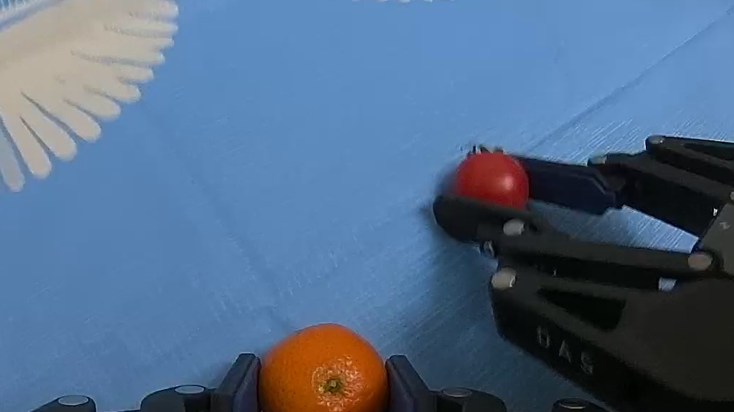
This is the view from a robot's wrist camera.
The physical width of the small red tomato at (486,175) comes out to one inch.
